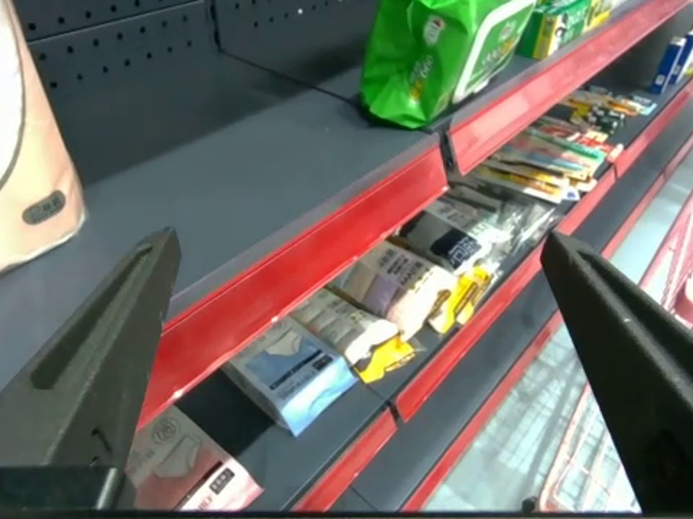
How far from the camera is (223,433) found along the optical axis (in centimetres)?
64.0

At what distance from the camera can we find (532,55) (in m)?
0.523

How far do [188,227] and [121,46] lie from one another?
284mm

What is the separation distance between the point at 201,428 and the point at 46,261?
0.400 meters

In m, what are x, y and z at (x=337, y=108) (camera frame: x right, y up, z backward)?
(-0.009, 0.138, -0.433)

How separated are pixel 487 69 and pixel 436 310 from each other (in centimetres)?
43.6

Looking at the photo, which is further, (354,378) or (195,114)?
(354,378)

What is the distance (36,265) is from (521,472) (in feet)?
3.790

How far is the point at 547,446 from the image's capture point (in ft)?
3.855

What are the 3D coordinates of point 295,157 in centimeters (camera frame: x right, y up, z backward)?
(-4.0, 7.9, -36.7)

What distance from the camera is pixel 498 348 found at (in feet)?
3.997

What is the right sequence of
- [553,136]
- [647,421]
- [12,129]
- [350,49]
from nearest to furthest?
[647,421] → [12,129] → [350,49] → [553,136]

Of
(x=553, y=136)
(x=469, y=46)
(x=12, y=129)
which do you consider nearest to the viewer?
(x=12, y=129)

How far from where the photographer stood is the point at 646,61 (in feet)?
4.827

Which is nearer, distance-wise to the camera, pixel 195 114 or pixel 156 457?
pixel 195 114

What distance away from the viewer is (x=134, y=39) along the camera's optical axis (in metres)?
0.477

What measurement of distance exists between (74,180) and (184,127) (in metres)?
0.139

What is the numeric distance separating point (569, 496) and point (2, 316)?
120.3 cm

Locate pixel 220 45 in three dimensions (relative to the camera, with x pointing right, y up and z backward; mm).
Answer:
(-150, 253, -552)

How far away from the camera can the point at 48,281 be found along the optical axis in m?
0.270

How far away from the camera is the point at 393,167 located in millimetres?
362

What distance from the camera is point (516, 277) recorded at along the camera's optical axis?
0.882 m

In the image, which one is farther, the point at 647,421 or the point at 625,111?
the point at 625,111
